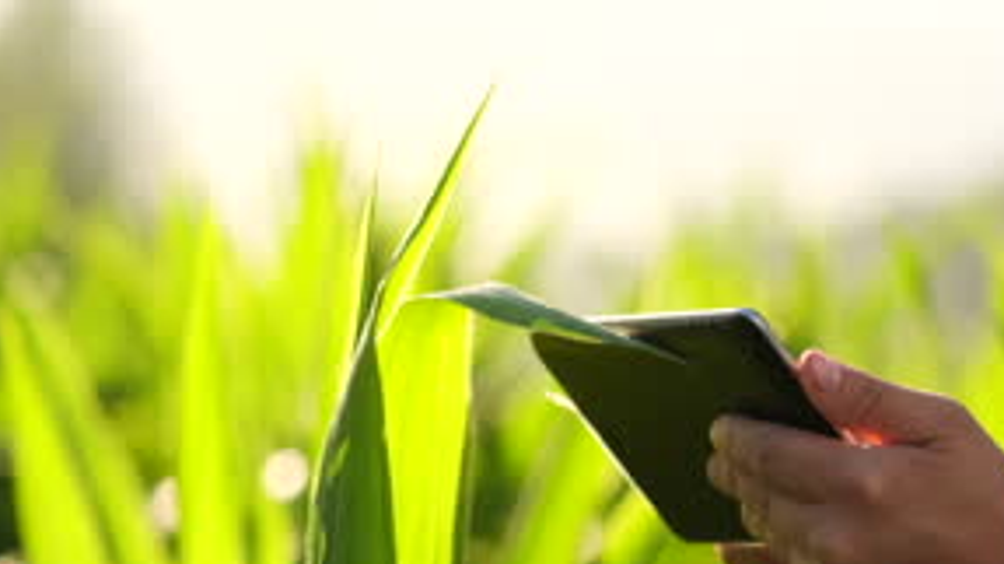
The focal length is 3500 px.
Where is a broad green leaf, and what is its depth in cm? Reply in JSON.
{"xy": [341, 387], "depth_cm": 138.1}
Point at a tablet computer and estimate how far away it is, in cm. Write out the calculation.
Location: (680, 404)
Endpoints: (533, 338), (834, 436)
Size in pixels = √((834 − 533)² + (436 − 338)²) = 317 px
Physical size ≈ 12.3 cm
Distance = focal length × physical size ÷ size in pixels = 3500 × 12.3 ÷ 317 = 135.8 cm
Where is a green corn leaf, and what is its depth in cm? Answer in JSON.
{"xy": [215, 513], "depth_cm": 163.5}
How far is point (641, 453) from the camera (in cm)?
141.3
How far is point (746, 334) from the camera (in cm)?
129.3
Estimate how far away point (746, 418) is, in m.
1.34
